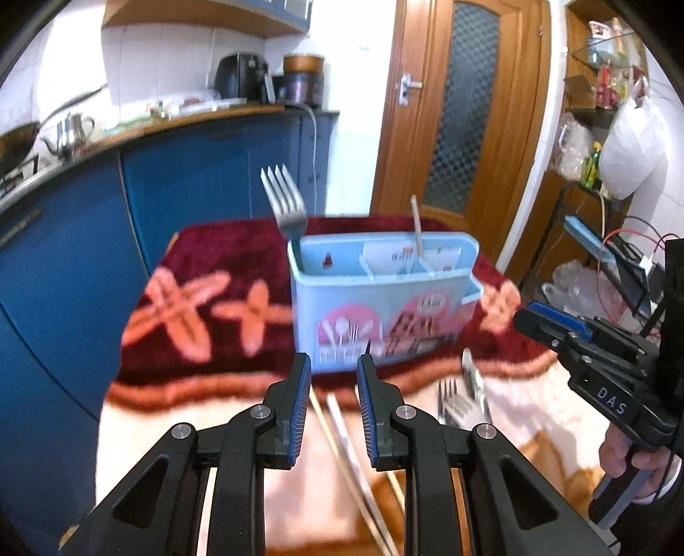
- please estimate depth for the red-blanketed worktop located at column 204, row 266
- Somewhere near 0.345 m.
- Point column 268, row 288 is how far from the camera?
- 0.323 m from the camera.
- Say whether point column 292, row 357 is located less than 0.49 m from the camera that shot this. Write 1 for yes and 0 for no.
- 1
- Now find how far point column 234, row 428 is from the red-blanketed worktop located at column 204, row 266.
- I'd say 0.330 m.
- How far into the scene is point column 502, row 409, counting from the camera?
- Approximately 0.212 m.
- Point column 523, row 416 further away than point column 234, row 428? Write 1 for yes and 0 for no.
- 1
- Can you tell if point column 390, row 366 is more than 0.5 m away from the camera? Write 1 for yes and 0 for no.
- 0
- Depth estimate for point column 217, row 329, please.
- Around 0.265 m.
